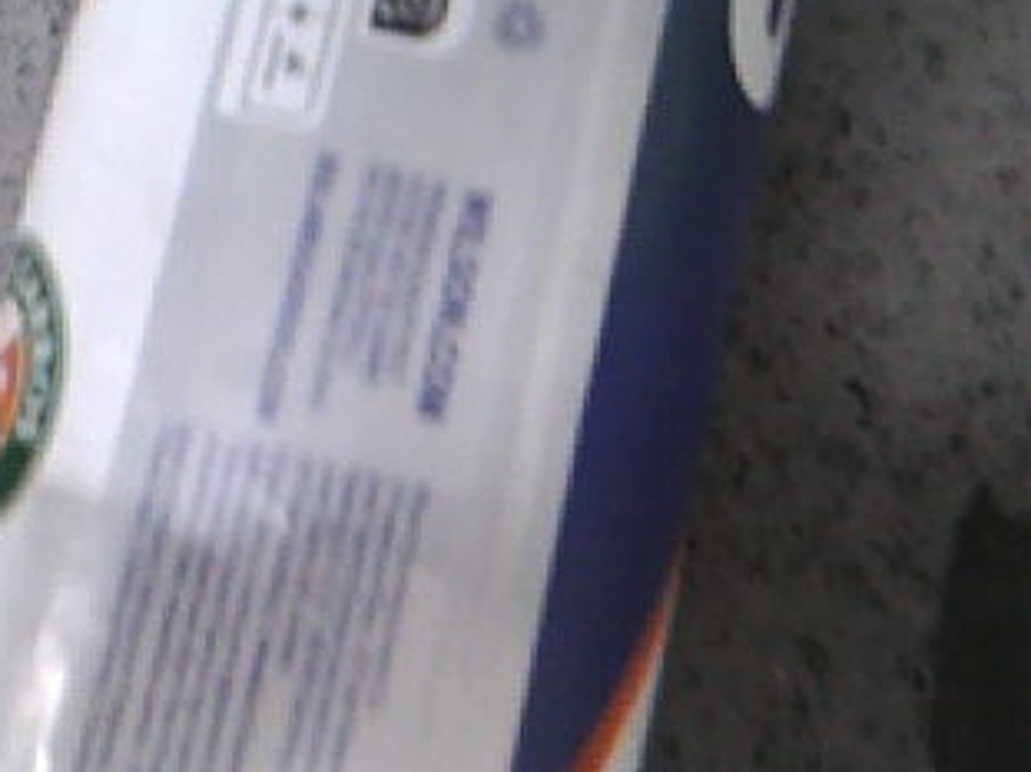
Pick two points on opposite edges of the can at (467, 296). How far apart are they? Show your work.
Actual span ≈ 6.8 cm
Edges: (25, 211), (719, 345)
Apparent span = sqrt((719 - 25)^2 + (345 - 211)^2) = 707 px
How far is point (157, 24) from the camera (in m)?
0.151
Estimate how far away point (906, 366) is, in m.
0.199
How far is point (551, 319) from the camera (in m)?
0.143
